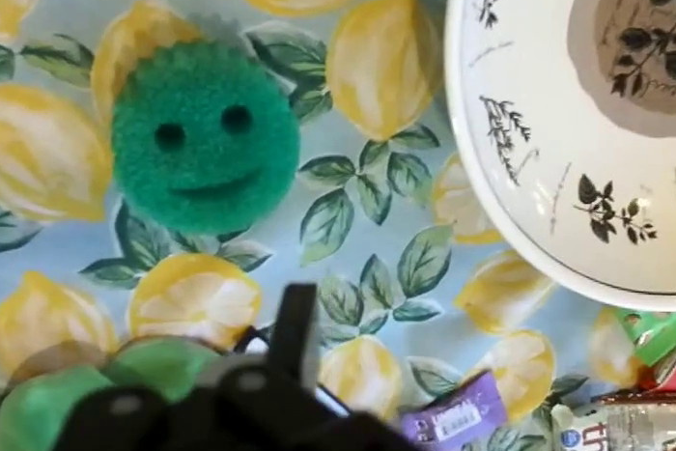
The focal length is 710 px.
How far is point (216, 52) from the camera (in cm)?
34.8
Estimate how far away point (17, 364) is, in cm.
41.8
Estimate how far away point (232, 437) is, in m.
0.111
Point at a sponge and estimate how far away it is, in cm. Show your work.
Pixel: (205, 137)
Edges: (115, 94), (291, 182)
Span in the image = √((291 − 115)² + (182 − 94)²) = 197 px
Actual span ≈ 9.6 cm
Distance = focal length × actual span ÷ span in the image = 710 × 9.6 ÷ 197 = 34.6 cm
